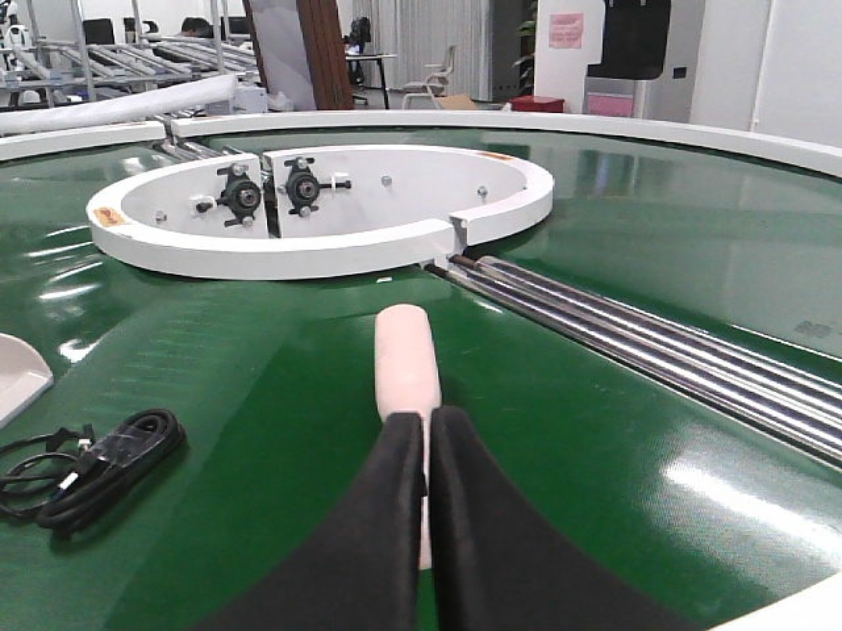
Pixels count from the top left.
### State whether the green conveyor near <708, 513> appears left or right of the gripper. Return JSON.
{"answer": "right"}

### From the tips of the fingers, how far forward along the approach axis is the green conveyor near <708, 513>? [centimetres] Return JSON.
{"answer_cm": 18.6}

